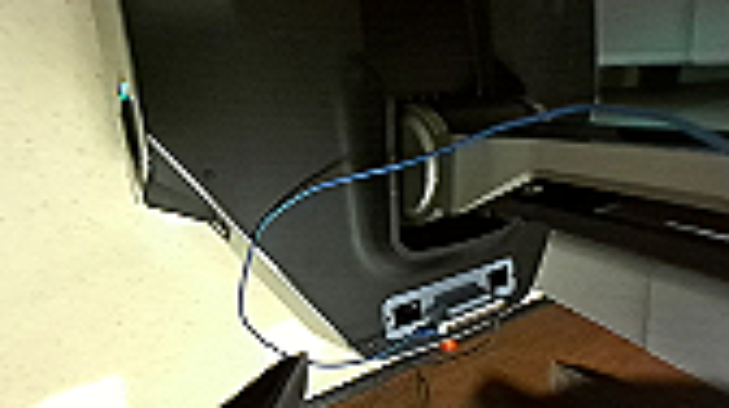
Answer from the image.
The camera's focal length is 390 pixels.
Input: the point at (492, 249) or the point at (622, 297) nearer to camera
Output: point at (492, 249)
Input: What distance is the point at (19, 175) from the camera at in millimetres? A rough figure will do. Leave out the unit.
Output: 558
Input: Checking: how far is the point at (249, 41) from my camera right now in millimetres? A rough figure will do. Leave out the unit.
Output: 382
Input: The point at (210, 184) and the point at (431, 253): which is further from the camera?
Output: point at (431, 253)
